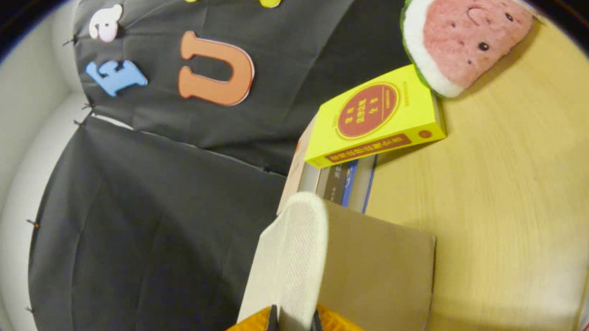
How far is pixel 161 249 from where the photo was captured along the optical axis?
87.5 centimetres

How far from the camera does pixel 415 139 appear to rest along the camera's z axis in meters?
0.30

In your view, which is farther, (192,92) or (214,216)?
(214,216)

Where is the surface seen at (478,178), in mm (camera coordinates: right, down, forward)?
(203, 4, 197)

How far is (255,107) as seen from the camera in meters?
0.81

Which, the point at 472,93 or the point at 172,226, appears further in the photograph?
the point at 172,226

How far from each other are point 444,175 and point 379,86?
22.4 centimetres

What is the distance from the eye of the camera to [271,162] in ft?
3.50

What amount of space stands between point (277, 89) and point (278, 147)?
0.31 m

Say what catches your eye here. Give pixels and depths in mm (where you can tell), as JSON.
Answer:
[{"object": "worktop", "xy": [508, 180]}, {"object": "black booth wall", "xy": [149, 244], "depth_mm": 868}, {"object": "yellow book", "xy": [376, 120], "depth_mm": 345}, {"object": "watermelon slice", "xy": [465, 30]}, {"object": "pale cloth shoe", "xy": [289, 258]}]

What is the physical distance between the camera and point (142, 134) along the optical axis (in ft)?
3.47

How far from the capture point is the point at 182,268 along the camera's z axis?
86.7cm

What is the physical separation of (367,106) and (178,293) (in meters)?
1.11

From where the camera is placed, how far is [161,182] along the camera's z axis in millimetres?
993

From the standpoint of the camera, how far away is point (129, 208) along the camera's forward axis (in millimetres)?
908

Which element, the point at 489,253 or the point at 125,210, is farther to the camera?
the point at 125,210

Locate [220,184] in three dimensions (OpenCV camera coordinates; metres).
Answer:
(-0.345, 0.093, 1.041)

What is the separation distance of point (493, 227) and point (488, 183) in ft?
0.19
